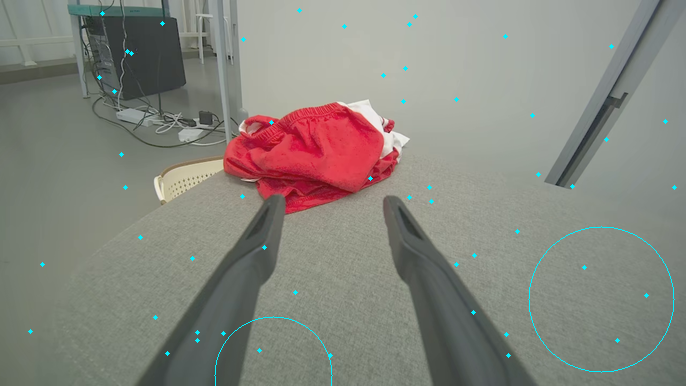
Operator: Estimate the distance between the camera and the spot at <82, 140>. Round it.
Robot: ~1.22 m
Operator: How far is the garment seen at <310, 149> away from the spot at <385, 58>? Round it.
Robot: ~0.53 m
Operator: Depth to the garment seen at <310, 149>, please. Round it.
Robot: ~0.31 m
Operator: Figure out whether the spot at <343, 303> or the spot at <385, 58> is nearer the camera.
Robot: The spot at <343, 303>
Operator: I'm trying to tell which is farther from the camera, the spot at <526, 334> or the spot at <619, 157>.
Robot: The spot at <619, 157>
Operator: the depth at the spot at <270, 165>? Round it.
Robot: ~0.29 m
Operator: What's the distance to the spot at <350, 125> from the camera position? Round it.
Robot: ~0.35 m
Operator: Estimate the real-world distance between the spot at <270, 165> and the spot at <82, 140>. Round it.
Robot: ~1.53 m
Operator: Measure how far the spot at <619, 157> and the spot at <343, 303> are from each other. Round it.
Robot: ~0.81 m
